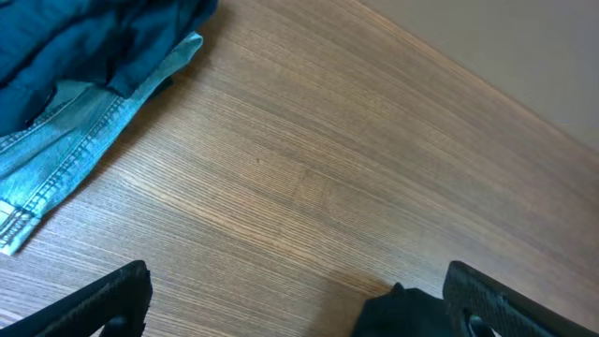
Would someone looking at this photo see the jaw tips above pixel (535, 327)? Yes
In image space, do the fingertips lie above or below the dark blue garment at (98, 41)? Below
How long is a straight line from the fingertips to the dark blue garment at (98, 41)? Around 236 mm
